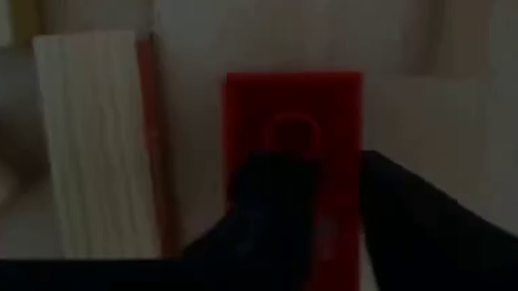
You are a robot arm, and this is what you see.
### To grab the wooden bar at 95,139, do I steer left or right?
left

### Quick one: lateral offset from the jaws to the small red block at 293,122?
1.1 cm to the left

